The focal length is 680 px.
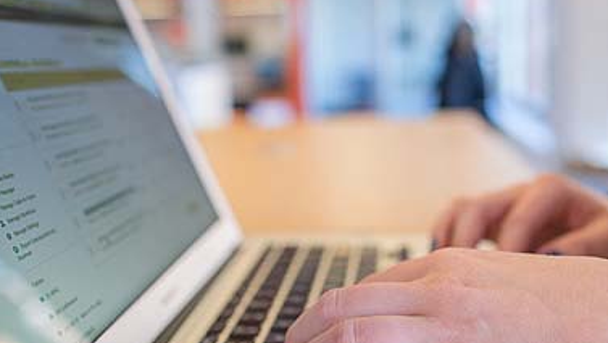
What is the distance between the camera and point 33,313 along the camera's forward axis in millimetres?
375

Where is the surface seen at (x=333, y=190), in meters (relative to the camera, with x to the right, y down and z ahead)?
(0.05, 0.03, 1.15)

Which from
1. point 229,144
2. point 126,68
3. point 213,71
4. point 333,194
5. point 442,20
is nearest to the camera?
point 126,68

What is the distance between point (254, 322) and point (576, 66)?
2.71 meters

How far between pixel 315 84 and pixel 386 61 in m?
0.96

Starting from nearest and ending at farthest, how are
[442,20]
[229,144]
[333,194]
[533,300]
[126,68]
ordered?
[533,300] → [126,68] → [333,194] → [229,144] → [442,20]

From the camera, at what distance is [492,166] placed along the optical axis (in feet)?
4.24

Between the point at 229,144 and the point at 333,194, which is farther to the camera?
the point at 229,144

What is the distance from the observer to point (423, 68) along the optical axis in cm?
746

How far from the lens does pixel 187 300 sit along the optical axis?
1.87ft

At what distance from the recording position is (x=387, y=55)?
728cm

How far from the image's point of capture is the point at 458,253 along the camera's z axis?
40 centimetres

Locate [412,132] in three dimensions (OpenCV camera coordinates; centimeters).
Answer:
(30, -11, 186)

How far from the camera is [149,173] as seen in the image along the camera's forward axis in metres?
0.63

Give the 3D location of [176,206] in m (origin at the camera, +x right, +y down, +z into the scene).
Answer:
(-0.12, 0.03, 0.66)

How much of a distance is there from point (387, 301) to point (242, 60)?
9561 millimetres

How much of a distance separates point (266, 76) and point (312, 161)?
823 centimetres

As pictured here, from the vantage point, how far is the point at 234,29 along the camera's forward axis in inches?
383

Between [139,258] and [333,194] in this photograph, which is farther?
[333,194]

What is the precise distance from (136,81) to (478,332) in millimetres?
487

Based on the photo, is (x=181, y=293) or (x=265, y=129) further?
(x=265, y=129)

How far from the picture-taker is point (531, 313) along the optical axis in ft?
1.10

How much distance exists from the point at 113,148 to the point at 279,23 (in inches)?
367
